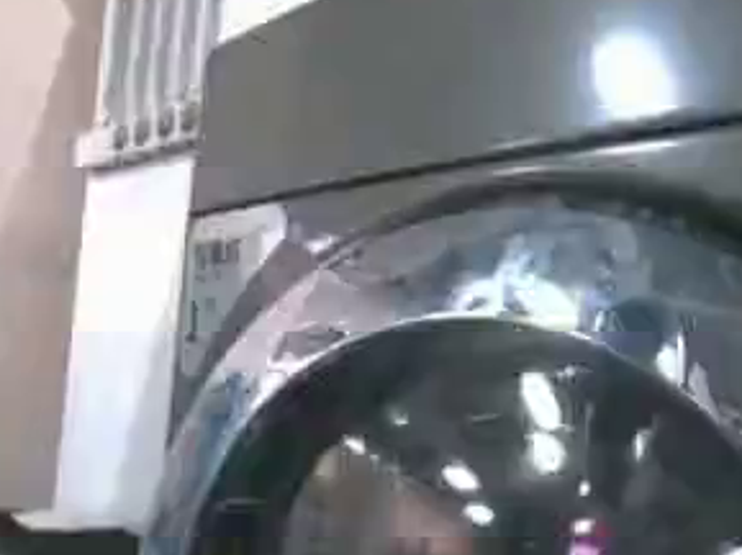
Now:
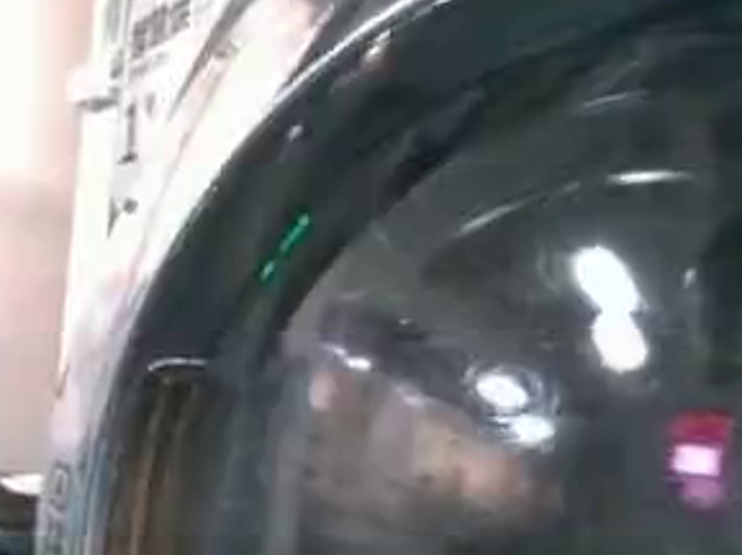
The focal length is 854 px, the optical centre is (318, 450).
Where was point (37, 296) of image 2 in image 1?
[32, 332]
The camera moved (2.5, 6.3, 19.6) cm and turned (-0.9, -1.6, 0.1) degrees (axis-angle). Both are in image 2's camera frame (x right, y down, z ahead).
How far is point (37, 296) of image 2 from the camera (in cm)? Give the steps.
Same point in image 1: (32, 332)
Lens distortion: small
Corrected for the turn = (32, 332) rotated by (0.9, 1.6, -0.1) degrees = (57, 320)
Shift in y = 320 − 296 = 24 px
Pixels from centre = 320 − 450 = -130 px
Depth = (focal length × move down − pixels from centre × move ahead) / shift = (854 × 6.3 − (-130) × 19.6) / 24 = (5380.2 − (-2548)) / 24 = 7928.2 / 24 = 330.3 cm
